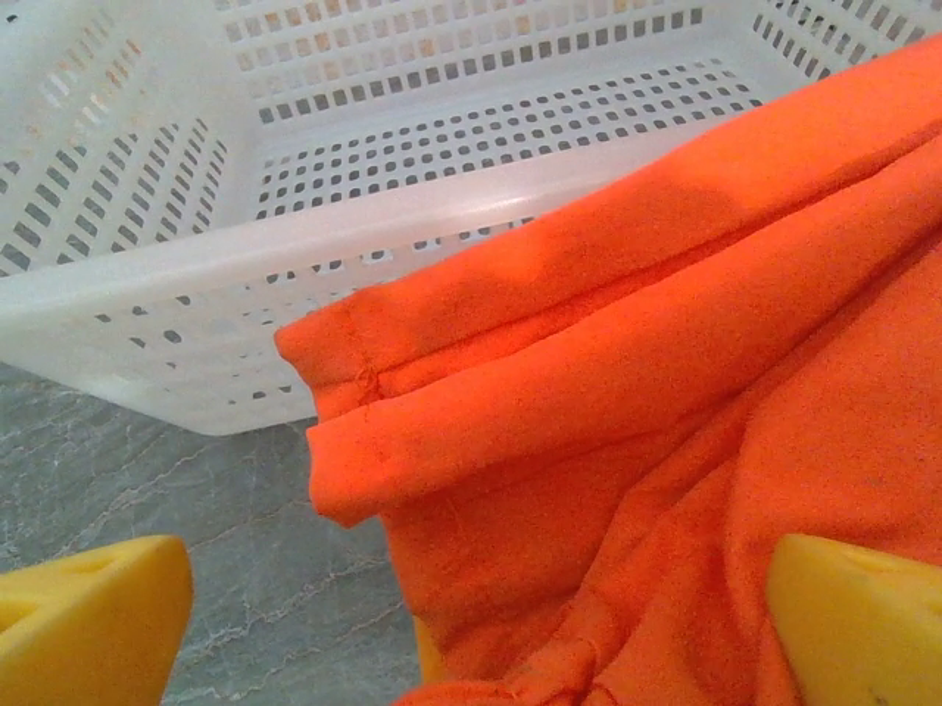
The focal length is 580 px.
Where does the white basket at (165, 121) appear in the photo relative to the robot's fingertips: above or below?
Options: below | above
above
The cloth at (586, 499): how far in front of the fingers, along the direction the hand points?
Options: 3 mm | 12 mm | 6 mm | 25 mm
25 mm
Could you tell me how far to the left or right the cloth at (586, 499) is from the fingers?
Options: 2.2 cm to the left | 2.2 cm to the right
2.2 cm to the right
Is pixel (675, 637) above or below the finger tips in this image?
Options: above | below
below
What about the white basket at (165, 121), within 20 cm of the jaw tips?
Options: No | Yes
No
